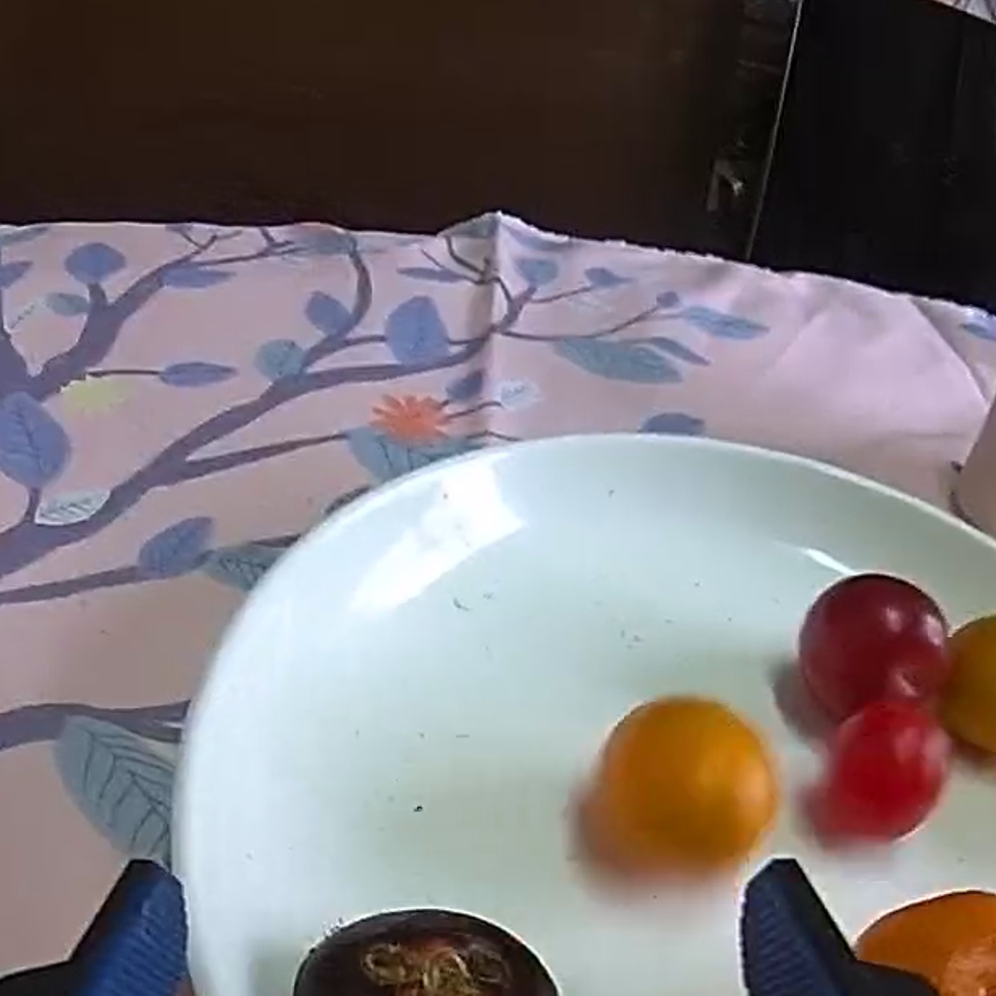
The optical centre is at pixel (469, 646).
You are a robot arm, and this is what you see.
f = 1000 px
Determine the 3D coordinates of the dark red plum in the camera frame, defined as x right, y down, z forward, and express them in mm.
(98, 4, 223)
